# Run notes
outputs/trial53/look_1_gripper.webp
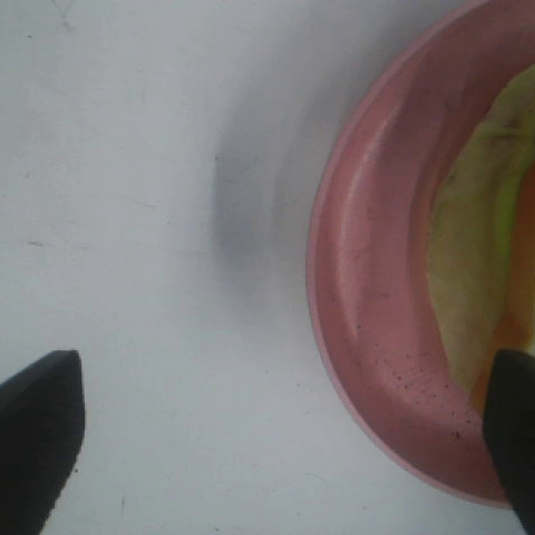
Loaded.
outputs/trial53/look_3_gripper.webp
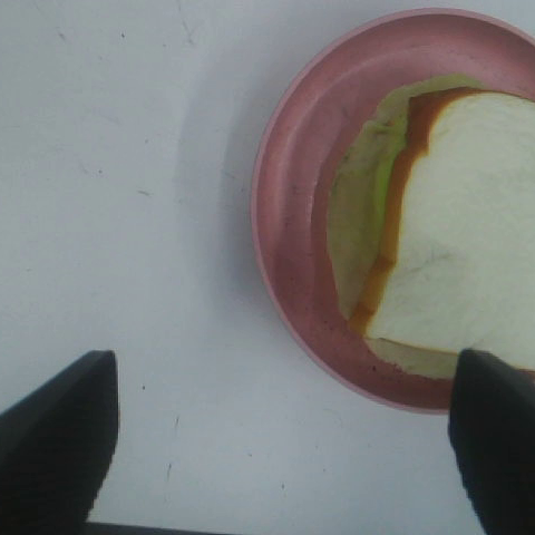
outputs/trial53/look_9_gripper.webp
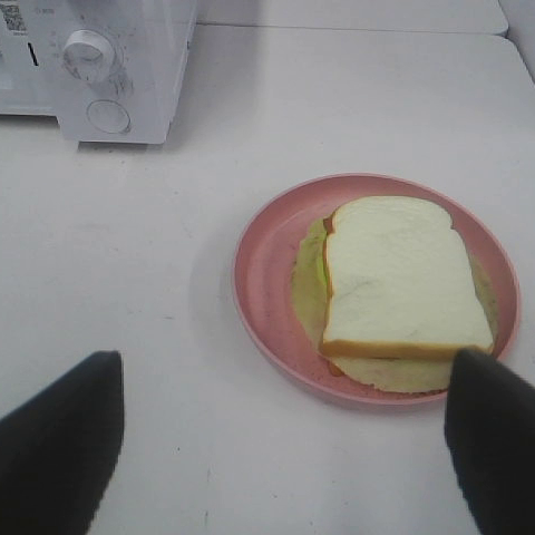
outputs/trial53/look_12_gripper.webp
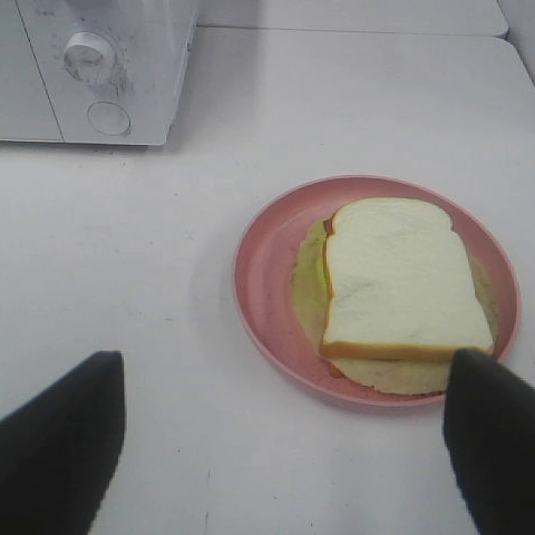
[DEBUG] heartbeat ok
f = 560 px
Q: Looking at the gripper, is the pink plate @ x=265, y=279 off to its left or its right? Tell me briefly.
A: That's left.
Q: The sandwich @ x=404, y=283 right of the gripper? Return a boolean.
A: true
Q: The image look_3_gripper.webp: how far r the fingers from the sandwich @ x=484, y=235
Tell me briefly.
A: approx 18.1 cm
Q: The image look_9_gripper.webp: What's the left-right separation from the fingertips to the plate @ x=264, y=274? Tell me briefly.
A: Just about 1.1 cm to the left.
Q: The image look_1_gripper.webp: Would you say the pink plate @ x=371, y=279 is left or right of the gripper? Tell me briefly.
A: The pink plate @ x=371, y=279? right.
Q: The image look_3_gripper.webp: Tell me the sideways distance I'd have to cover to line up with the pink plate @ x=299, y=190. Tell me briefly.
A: It's 1.0 cm to the right.
